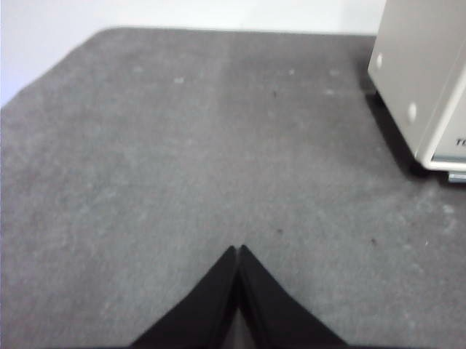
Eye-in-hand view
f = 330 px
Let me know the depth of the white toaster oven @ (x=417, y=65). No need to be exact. approx. 0.31 m
